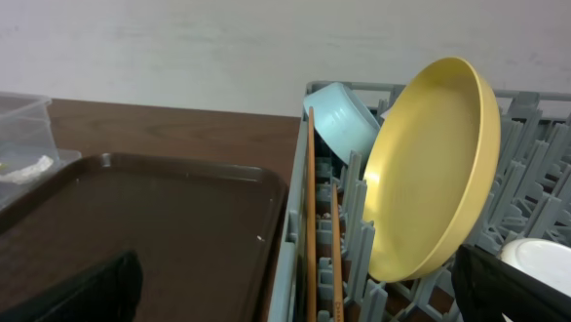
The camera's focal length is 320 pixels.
[request] Does point <345, 65> lie beyond 1 m of the camera? (Y/N)
[reply] N
[request] Does point <526, 128> lie beyond 0.7 m of the camera? (Y/N)
[reply] N
[request] Does point <452, 85> lie beyond 0.12 m of the camera? (Y/N)
[reply] Y
[request] Does point <229, 15> lie beyond 0.34 m of the camera? (Y/N)
[reply] Y
